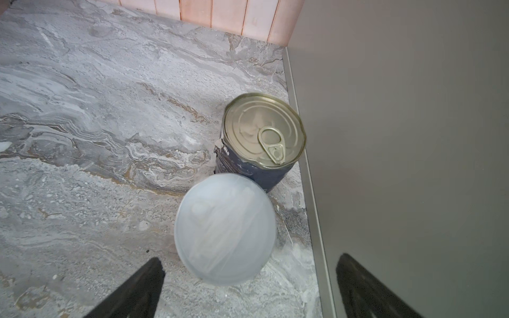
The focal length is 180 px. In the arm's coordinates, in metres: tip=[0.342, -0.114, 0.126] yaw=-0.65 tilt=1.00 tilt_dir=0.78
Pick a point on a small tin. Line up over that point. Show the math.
Small tin: pixel (258, 149)
Going straight down, the gripper lands at: (238, 268)
Offset right in the picture ≈ 0.010 m
Offset up in the picture ≈ 0.077 m
Picture right, in the arm's axes = (cos(yaw), sin(yaw)) = (cos(-0.65), sin(-0.65)) = (0.796, -0.605)
Picture up, in the arm's axes = (-sin(yaw), cos(yaw)) = (0.605, 0.796)
Move = offset right * picture right + offset up * picture up = 0.010 * (0.796, -0.605) + 0.077 * (0.605, 0.796) = (0.055, 0.055) m
Goal = tip + move = (0.342, -0.114) + (0.055, 0.055) = (0.397, -0.059) m
Distance to move = sqrt(0.055^2 + 0.055^2) = 0.078 m
Lined up before moving (within 0.02 m)? 0.078 >= 0.02, so no
